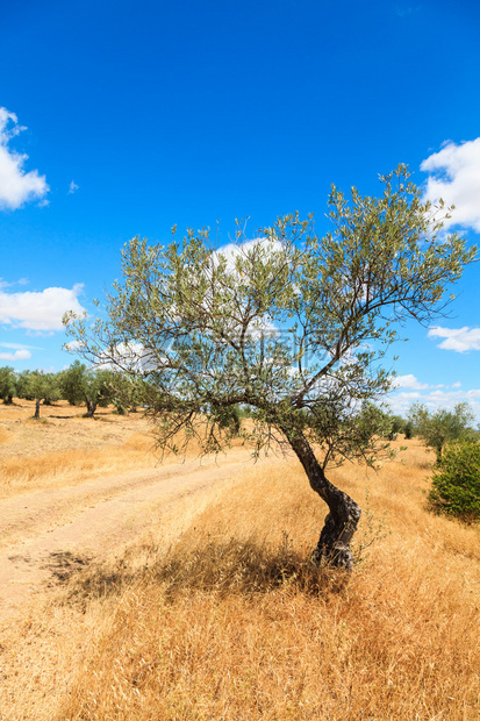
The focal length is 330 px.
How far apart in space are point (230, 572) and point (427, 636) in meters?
4.78

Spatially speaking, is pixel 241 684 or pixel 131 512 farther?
pixel 131 512

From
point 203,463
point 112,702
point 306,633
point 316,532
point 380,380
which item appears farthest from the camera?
point 203,463

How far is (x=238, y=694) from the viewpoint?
5.27 m

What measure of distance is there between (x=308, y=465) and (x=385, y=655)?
4253 mm

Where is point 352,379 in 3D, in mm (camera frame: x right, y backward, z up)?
(2953, -8664, -502)

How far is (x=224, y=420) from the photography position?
880cm

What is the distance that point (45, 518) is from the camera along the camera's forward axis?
1458cm

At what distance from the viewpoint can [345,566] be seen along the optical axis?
928 centimetres

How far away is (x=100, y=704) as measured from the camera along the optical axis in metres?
5.13

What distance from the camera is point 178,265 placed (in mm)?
8539

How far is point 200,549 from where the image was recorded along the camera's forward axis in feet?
36.1

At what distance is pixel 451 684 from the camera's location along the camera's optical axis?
18.2 ft

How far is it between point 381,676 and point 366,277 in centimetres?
829

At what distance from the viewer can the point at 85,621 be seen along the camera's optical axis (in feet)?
25.1

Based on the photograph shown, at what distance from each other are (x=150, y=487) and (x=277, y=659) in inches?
656

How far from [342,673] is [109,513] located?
13.0 metres

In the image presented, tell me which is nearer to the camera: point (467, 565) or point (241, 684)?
point (241, 684)

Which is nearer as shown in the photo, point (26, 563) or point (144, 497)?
point (26, 563)

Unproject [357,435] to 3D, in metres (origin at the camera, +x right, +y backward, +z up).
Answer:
(3.03, -8.53, -1.93)

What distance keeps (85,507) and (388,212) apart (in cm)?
1782

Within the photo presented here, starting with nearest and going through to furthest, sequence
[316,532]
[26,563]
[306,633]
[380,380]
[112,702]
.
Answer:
[112,702] → [306,633] → [380,380] → [26,563] → [316,532]

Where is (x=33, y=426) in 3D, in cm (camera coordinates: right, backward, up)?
(-2676, -4278, -849)
